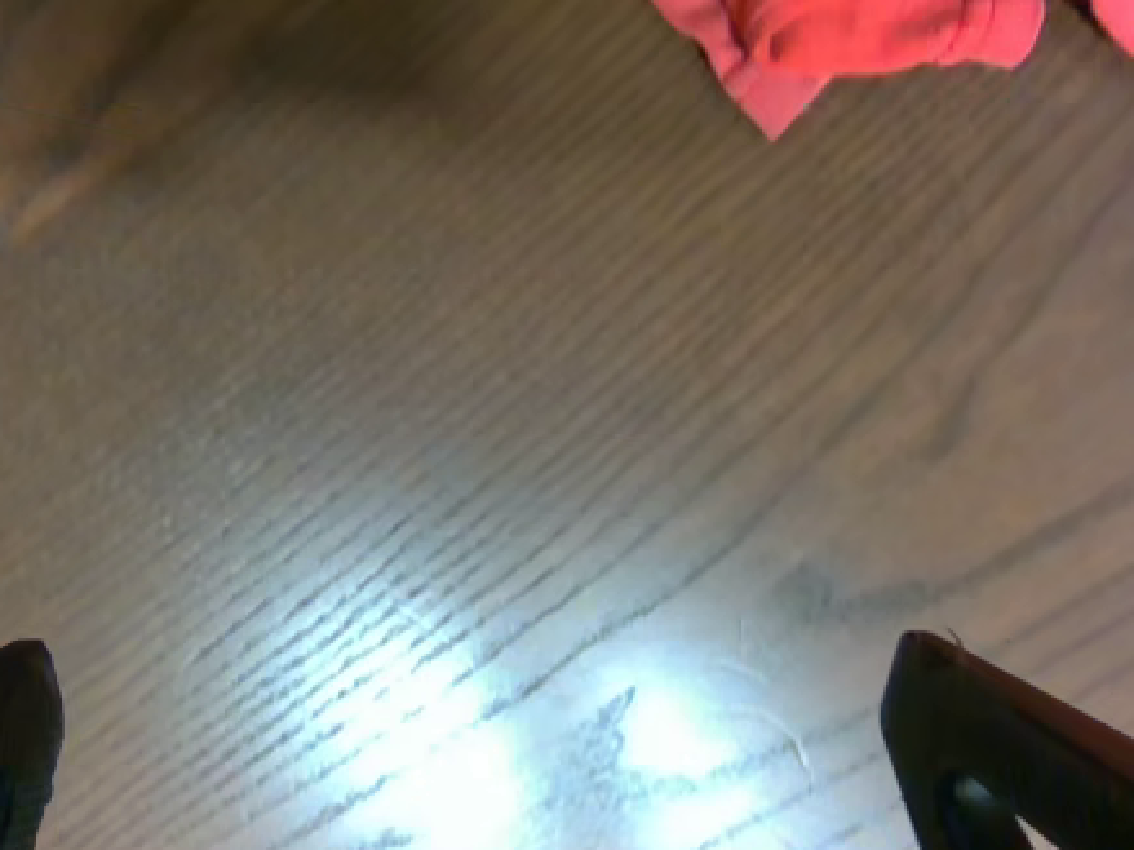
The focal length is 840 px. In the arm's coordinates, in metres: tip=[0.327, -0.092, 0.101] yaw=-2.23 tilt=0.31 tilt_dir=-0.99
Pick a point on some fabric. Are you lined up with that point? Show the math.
Fabric: at (809, 11)
Spot straight below the gripper: (420, 480)
Error right in the picture ≈ 0.086 m
Error up in the picture ≈ 0.108 m
Picture right, in the arm's axes = (cos(yaw), sin(yaw)) = (cos(-2.23), sin(-2.23)) = (-0.612, -0.790)
Picture up, in the arm's axes = (-sin(yaw), cos(yaw)) = (0.790, -0.612)
Move = error right · picture right + error up · picture up = 0.086 · (-0.612, -0.790) + 0.108 · (0.790, -0.612) = (0.033, -0.134) m
New position = tip + move = (0.327, -0.092) + (0.033, -0.134) = (0.360, -0.226) m
Length of the move = √(0.033² + (-0.134)²) = 0.138 m
Lined up (within 0.02 m)? 0.138 ≥ 0.02, so no
